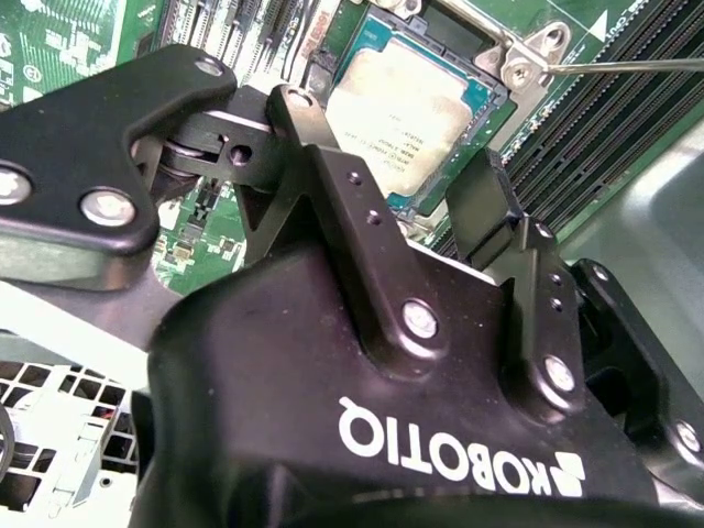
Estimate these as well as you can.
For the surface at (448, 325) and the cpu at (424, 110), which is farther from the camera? The more distant is the cpu at (424, 110).
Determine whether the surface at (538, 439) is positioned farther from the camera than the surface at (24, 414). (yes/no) No
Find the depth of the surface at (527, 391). 6.6 centimetres, roughly.
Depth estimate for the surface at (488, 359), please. Estimated at 7.2 centimetres.
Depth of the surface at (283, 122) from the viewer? It's 9.5 centimetres away.
